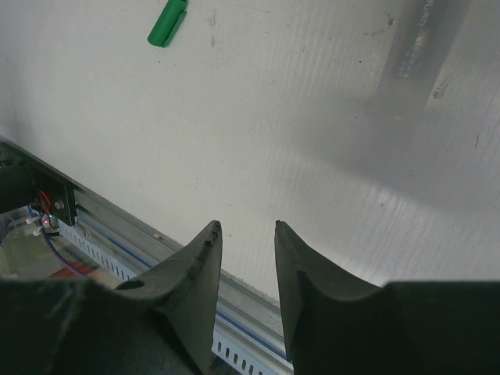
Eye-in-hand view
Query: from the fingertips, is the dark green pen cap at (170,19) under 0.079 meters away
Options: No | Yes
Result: No
